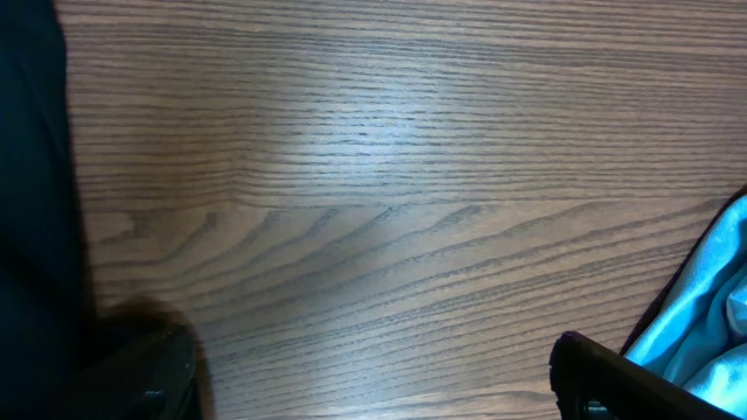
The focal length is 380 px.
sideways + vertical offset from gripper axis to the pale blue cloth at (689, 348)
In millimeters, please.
Go 222 millimeters right and 132 millimeters down.
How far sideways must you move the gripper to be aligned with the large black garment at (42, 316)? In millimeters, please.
144 millimeters left, approximately.
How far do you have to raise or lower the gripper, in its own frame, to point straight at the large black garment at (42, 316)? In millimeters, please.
Shift 41 millimeters down.
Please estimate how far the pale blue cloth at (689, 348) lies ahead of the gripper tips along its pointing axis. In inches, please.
Still 4.9 inches.
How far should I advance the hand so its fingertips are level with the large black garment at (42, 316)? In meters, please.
0.055 meters from the fingertips.
